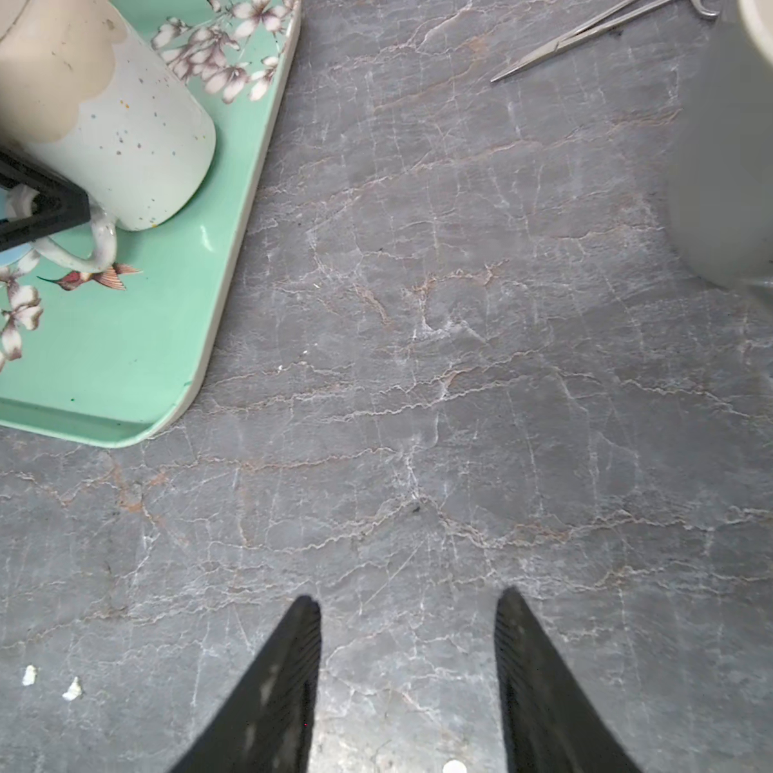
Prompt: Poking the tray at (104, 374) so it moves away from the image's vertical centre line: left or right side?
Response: Right

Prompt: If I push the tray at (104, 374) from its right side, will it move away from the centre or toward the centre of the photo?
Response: Away from the centre

